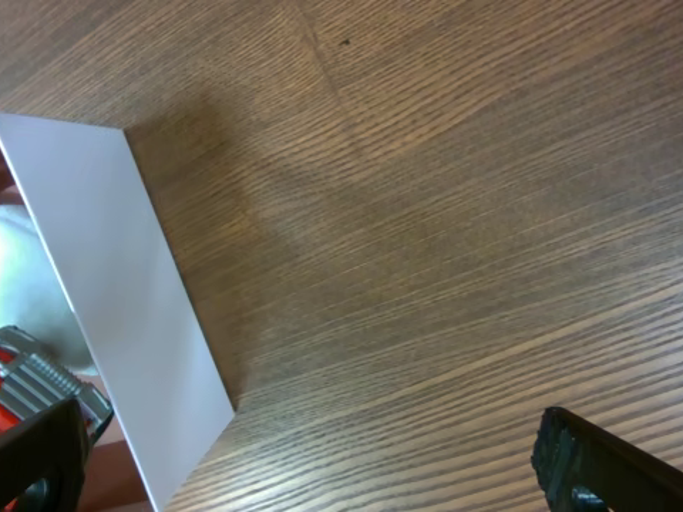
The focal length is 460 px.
> How far back from the lens is the spot at pixel (224, 23)?
Maybe 25.1 cm.
> The spot at pixel (411, 68) — depth?
It's 23.9 cm away.
> Under 18 cm from the camera, the spot at pixel (330, 121)?
no
